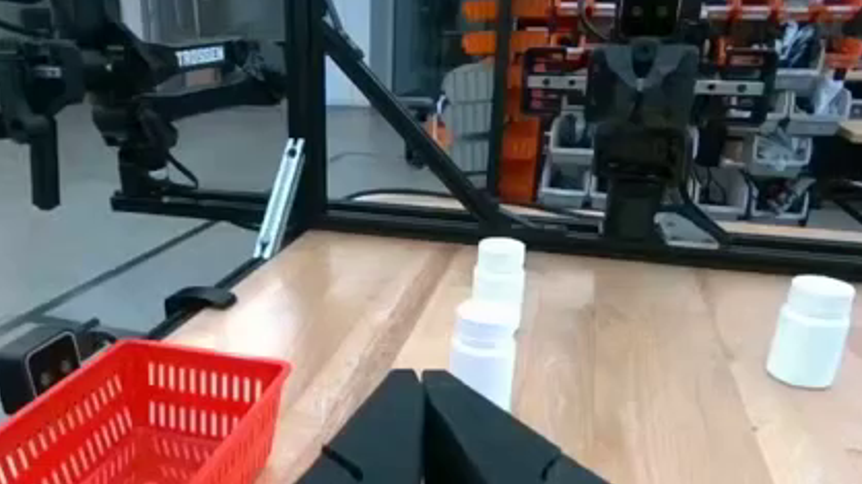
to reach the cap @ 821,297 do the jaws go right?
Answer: yes
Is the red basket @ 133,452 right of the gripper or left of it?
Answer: left
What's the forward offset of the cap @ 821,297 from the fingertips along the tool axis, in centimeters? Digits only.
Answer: 30.8
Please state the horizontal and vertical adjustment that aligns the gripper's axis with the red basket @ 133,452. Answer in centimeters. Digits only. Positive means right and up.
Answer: (-13.8, -17.5)
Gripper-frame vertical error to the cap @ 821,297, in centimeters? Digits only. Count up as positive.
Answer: -10.7
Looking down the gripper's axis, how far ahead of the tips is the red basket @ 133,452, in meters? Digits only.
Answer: 0.233
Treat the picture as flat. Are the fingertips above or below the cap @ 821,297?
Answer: below
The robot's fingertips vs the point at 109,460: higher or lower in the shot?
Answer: higher
